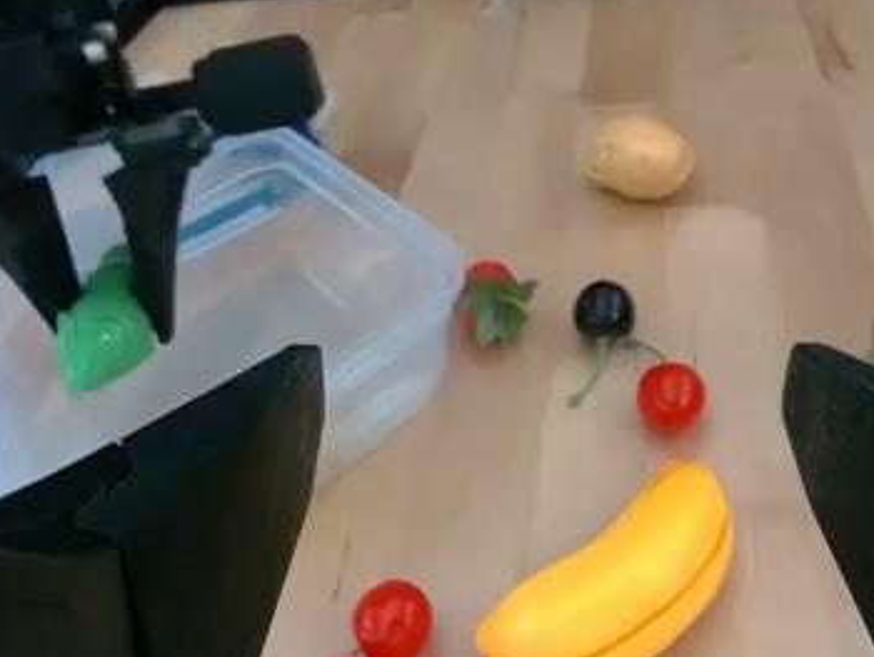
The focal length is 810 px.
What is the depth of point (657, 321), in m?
0.35
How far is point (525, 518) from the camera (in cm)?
28.5
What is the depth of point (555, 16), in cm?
58.1
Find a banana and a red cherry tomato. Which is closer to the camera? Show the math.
Banana: pixel (603, 610), depth ≈ 22.8 cm
Red cherry tomato: pixel (670, 393), depth ≈ 29.5 cm
Depths: 22.8 < 29.5
Closer to the camera: banana
